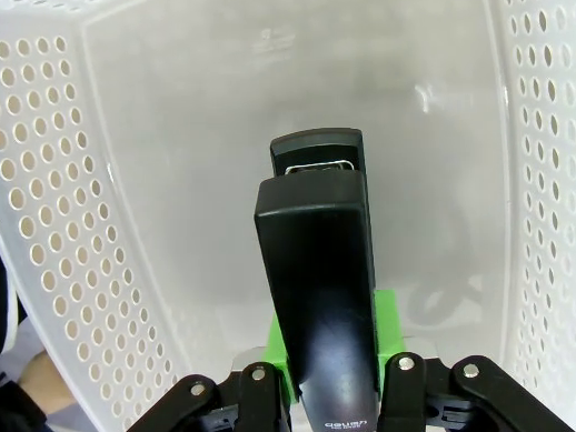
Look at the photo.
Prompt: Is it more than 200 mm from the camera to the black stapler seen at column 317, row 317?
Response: no

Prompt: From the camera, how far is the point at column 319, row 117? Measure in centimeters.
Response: I'd estimate 16.3 cm.

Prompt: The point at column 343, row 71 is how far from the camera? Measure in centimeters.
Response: Roughly 15.4 cm.

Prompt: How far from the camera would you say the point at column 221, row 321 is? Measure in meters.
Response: The depth is 0.209 m.

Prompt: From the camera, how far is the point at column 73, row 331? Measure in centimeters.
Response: Close to 15.0 cm.

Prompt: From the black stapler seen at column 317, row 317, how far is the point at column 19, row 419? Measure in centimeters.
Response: They're about 39.2 cm apart.

